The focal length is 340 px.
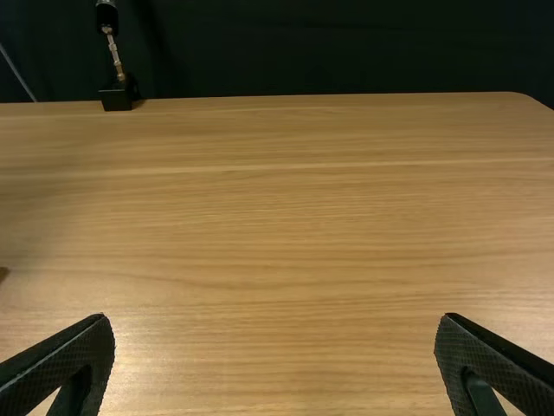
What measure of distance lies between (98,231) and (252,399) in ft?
0.723

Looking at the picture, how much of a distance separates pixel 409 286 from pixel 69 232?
31.7 cm

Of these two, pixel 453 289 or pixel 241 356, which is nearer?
pixel 241 356

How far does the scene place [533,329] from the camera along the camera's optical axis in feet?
0.792

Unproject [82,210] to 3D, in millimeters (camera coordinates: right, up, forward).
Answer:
(-200, -1, 353)

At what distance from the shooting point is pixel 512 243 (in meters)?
0.310

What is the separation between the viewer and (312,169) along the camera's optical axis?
408 mm

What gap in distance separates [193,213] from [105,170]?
5.91 inches

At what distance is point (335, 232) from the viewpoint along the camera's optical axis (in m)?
0.322

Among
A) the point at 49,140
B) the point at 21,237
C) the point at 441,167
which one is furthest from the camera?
the point at 49,140

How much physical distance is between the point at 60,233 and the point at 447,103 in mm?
596

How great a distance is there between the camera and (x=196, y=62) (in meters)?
0.639

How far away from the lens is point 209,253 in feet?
0.994

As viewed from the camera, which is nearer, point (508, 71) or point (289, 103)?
point (289, 103)

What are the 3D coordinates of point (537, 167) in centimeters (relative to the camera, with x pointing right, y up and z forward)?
(33.0, 5.2, 41.2)

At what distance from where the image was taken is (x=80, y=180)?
1.298 ft

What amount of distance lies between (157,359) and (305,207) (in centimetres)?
19.7

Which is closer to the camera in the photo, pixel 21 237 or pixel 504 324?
pixel 504 324

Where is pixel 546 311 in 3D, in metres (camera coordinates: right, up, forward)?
(0.209, -0.078, 0.253)

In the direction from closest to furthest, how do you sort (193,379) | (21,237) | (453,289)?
(193,379) < (453,289) < (21,237)

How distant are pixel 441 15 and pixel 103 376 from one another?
27.68 inches

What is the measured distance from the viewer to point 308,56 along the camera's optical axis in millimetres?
625

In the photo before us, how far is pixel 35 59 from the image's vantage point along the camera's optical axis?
1.998ft
